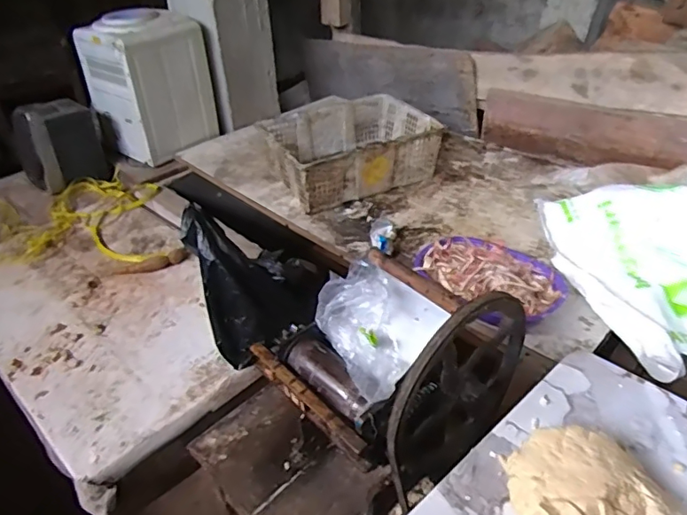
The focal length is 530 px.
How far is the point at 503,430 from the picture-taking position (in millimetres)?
640

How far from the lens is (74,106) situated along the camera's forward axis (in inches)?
65.85

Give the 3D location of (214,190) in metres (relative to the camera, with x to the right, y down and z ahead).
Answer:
(-0.427, -0.222, 1.726)

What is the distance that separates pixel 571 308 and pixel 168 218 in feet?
3.709

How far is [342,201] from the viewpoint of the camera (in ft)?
4.811

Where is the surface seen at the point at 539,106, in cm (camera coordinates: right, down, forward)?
(59.4, -45.9, 161.5)

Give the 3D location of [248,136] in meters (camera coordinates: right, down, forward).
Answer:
(-0.342, -0.438, 1.884)

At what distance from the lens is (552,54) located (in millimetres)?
1594

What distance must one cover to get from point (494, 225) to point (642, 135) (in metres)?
0.530

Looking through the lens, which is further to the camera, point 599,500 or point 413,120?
point 413,120

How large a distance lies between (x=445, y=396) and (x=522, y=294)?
0.435 meters

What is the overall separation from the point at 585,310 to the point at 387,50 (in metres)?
1.199

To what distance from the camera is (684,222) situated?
105.6 centimetres

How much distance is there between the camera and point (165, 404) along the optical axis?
994mm

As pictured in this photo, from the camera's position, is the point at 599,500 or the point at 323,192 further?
the point at 323,192

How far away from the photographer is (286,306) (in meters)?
1.042

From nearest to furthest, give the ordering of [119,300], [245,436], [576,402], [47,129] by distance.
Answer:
1. [576,402]
2. [245,436]
3. [119,300]
4. [47,129]

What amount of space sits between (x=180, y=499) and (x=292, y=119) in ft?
3.614

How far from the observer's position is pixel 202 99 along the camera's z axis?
175.9 centimetres

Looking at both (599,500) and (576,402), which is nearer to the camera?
(599,500)

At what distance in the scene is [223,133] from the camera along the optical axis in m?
1.903

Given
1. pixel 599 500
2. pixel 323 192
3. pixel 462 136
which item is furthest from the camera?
pixel 462 136

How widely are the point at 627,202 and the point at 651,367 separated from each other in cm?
34.6
